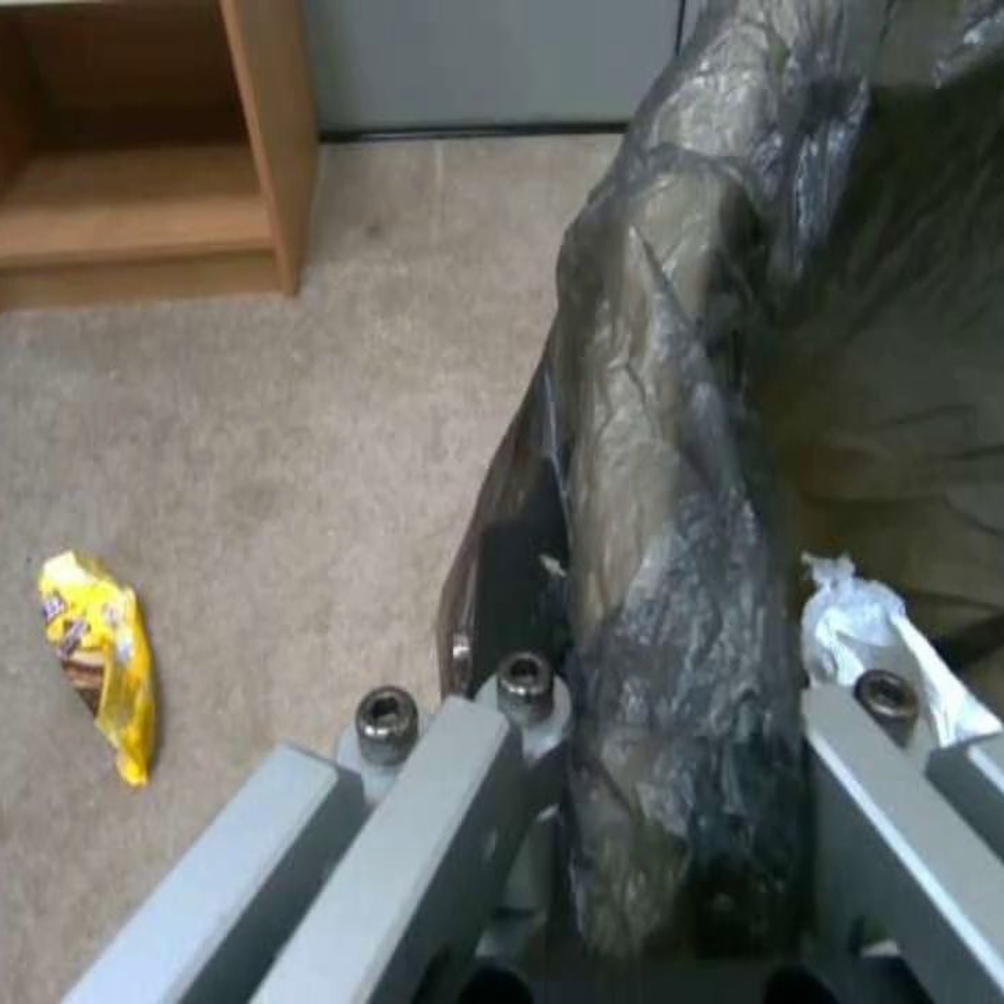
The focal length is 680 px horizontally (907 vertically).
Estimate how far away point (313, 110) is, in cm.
102.4
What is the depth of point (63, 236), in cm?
84.0
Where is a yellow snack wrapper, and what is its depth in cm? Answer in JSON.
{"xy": [92, 615], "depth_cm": 60.0}
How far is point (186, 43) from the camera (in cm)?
97.9
